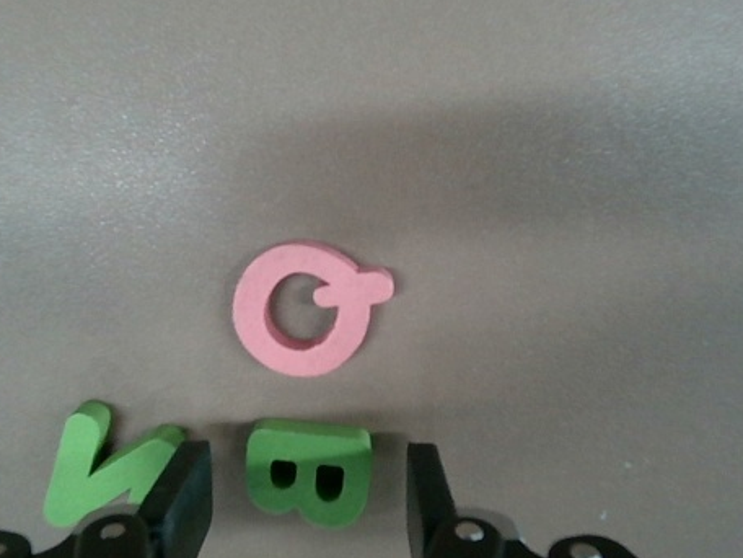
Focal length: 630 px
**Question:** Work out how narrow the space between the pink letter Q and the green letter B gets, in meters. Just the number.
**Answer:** 0.013

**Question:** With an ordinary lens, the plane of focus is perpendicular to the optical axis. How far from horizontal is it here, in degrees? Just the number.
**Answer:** 10

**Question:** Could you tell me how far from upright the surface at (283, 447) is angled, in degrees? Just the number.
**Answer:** 86

